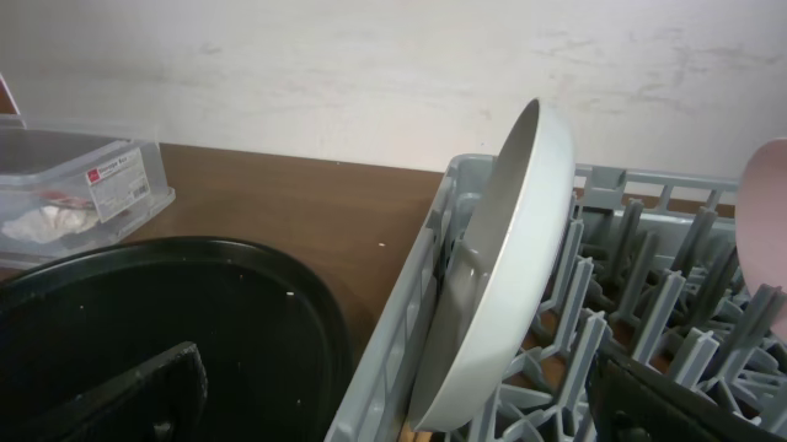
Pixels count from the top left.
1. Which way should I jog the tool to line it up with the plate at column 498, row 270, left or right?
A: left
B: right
B
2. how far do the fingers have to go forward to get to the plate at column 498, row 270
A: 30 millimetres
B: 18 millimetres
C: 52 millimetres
C
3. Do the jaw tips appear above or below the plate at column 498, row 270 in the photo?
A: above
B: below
B
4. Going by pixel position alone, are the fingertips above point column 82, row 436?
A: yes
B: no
A
